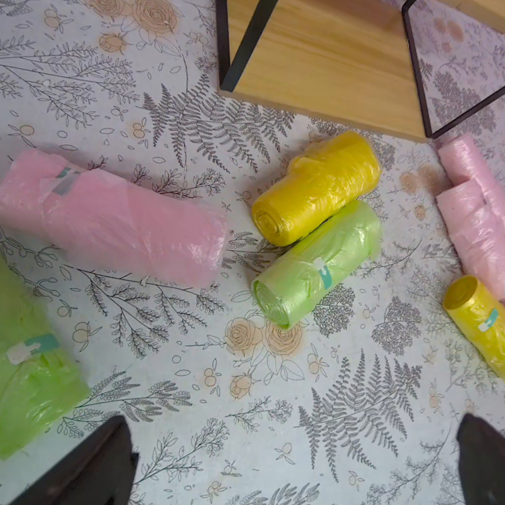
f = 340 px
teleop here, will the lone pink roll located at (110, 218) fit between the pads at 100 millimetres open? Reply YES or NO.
YES
